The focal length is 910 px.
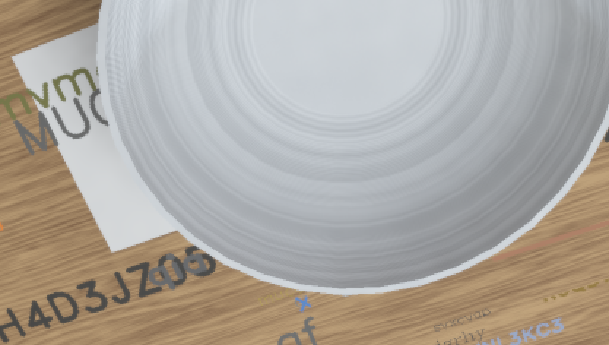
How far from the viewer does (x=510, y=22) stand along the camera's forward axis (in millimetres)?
370

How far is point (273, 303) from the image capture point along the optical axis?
43.8 centimetres

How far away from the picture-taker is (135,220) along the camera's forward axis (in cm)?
41.4

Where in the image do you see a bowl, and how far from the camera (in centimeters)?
[362, 51], 38.4 centimeters

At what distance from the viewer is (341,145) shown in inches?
15.65

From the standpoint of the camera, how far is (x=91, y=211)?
0.41 m

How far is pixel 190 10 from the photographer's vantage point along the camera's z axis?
359 mm

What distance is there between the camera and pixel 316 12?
1.231 ft

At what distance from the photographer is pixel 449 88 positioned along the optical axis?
390 millimetres
